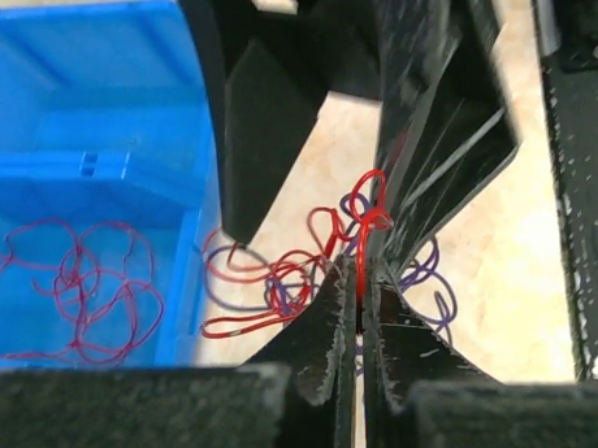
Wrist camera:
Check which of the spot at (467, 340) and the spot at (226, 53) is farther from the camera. The spot at (467, 340), by depth.
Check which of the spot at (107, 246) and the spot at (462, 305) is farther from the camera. The spot at (107, 246), by depth.
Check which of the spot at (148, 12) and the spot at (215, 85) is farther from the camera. The spot at (148, 12), by depth.
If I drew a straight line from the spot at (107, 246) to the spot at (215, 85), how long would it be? Somewhere around 14.2 inches.
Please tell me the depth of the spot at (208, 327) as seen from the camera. Depth: 19.1 inches.
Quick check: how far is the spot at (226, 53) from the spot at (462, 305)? About 12.0 inches, straight-line.
